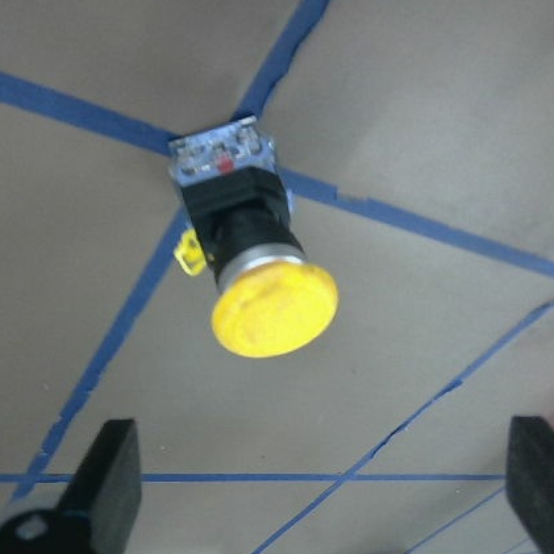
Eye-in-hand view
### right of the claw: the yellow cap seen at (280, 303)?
no

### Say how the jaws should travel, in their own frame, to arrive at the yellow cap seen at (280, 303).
left by 1.1 cm, up by 2.8 cm, forward by 1.7 cm

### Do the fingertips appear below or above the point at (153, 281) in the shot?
below

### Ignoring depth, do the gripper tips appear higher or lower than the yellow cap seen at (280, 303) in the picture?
lower

